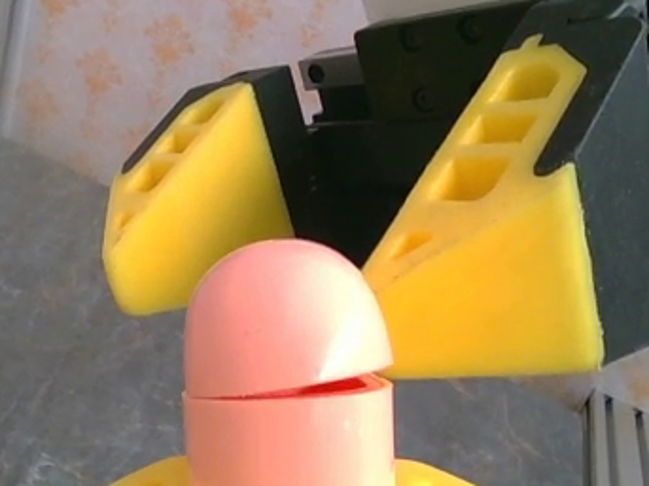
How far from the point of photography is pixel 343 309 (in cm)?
7.0

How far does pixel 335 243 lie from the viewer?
0.21m

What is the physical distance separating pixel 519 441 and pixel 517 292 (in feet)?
1.80

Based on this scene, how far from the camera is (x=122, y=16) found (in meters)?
0.76

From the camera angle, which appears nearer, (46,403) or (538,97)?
(538,97)

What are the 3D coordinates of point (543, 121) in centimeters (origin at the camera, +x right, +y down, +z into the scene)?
(3.4, -1.9, 11.8)

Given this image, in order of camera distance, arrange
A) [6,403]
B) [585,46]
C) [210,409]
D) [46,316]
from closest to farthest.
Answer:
[210,409] → [585,46] → [6,403] → [46,316]

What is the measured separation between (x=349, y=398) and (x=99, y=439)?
43.7 centimetres

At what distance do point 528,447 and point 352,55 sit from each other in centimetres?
49.6

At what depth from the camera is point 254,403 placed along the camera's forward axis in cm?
6.5

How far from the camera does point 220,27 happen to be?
73.4 centimetres

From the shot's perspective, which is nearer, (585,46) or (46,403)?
(585,46)

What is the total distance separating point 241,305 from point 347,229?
143mm

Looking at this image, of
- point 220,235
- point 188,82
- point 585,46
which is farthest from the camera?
point 188,82

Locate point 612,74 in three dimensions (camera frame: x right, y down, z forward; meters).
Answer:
(0.045, -0.026, 0.118)

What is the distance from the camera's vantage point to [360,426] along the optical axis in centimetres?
6.8

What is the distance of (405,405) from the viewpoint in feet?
2.00

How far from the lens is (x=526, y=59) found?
0.439 ft

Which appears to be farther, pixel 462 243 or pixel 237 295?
pixel 462 243

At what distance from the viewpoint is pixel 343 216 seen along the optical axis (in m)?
0.21

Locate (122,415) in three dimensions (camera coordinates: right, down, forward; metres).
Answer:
(-0.135, 0.114, 0.489)

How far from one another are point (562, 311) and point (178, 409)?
17.24 inches

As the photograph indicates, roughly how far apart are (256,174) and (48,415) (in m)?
0.35
